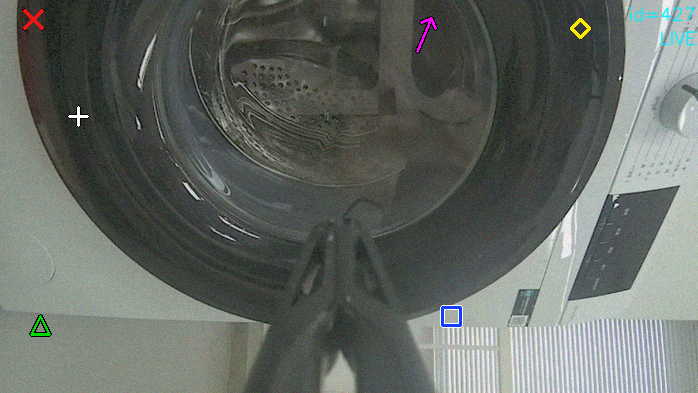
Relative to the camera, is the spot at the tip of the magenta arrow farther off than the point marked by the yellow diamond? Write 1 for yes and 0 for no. 1
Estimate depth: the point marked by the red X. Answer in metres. 0.362
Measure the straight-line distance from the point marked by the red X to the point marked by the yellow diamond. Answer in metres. 0.427
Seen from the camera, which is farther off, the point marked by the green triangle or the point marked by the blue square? point marked by the green triangle
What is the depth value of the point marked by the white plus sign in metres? 0.407
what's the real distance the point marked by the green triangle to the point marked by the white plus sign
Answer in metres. 0.509
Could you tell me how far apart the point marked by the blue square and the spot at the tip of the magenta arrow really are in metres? 0.355
